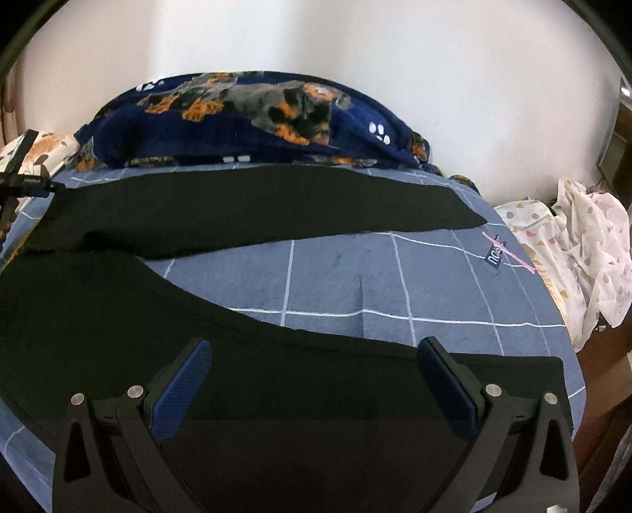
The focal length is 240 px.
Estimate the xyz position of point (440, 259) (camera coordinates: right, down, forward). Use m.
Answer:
(0.167, -0.011, 0.291)

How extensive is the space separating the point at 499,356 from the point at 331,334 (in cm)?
19.4

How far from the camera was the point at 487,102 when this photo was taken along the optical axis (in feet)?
1.391

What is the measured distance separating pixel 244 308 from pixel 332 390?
10.2 cm

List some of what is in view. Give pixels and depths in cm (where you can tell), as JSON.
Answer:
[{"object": "small label", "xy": [496, 253], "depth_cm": 33.1}, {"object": "crumpled white patterned cloth", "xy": [573, 245]}, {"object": "blue checked bed sheet", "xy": [348, 276], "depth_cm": 24.6}]

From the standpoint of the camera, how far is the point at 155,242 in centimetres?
22.3

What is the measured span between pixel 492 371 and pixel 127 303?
1.148 feet

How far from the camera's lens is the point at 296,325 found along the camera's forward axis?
0.654 feet

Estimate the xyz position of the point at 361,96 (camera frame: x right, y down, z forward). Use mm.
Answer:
(104, -378, 430)

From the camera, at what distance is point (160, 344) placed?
0.493 feet

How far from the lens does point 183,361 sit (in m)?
0.083

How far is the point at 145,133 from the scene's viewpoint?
1.047 ft

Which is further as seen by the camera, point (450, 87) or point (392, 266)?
point (450, 87)

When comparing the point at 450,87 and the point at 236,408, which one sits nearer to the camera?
the point at 236,408

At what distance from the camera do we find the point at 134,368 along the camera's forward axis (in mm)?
131

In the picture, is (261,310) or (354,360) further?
(261,310)

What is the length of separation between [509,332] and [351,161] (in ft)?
1.275

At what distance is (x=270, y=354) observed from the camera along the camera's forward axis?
0.544 ft
